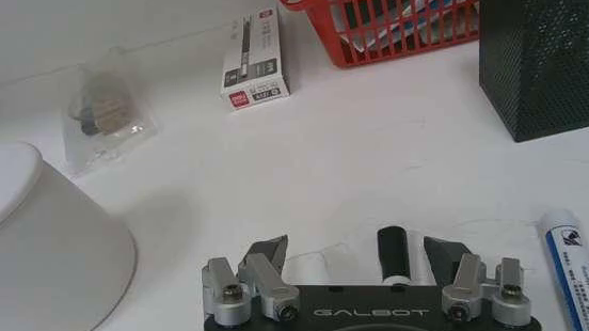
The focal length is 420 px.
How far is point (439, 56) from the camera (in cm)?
36.3
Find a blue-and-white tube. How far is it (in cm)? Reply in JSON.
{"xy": [583, 288], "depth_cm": 18.6}
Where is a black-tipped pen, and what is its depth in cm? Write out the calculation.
Location: (392, 252)
Endpoints: (378, 254), (407, 252)
Size in the image = sqrt((407 - 378)^2 + (254 - 252)^2) = 29 px
True size ≈ 1.6 cm
Depth = focal length * true size / size in the image = 420 * 1.6 / 29 = 23.2 cm
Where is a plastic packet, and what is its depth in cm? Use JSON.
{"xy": [101, 109], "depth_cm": 40.7}
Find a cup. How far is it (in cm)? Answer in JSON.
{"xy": [48, 264], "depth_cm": 21.8}
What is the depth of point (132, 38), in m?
0.52
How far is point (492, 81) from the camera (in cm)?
28.8
